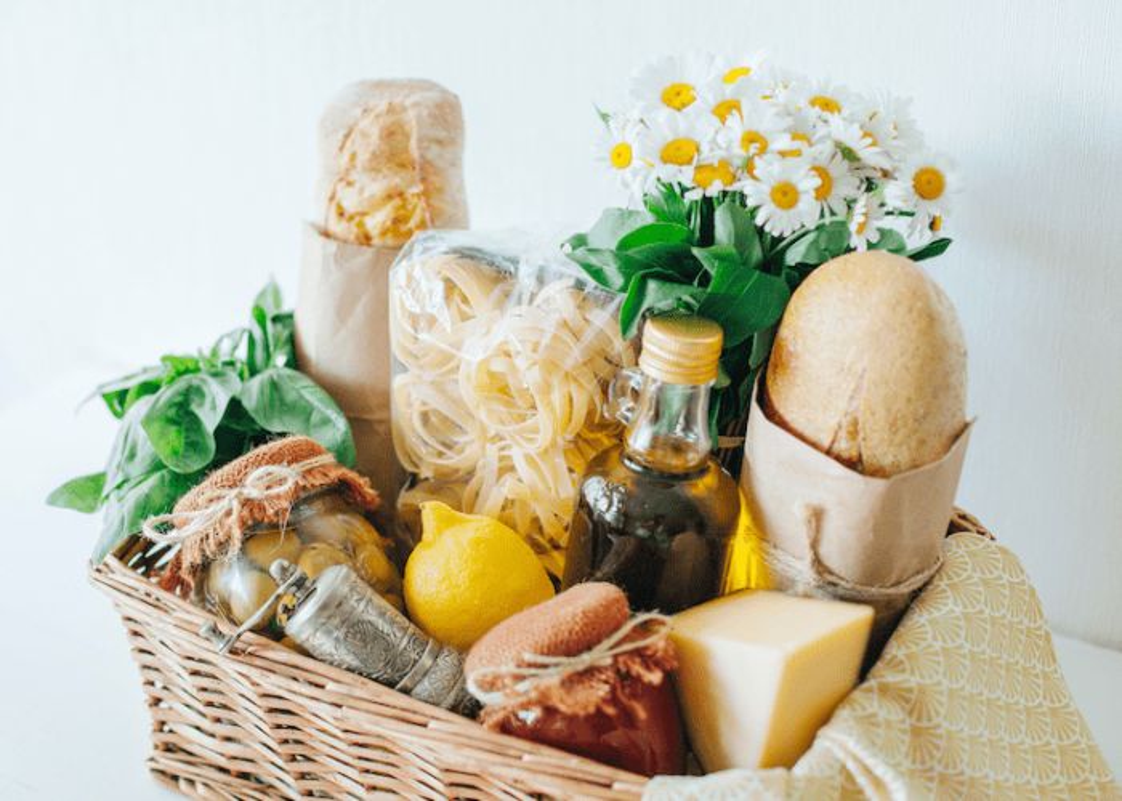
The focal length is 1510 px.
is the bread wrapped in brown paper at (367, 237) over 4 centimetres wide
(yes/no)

Yes

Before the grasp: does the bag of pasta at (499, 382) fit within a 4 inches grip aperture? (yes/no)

No

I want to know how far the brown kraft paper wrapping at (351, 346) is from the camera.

Roughly 97.2 centimetres.

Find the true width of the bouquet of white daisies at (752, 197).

About 20.2 centimetres, judging by the image.

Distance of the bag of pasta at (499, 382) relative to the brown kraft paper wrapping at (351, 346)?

They're about 14.4 centimetres apart.

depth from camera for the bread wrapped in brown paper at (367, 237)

95.9 centimetres.

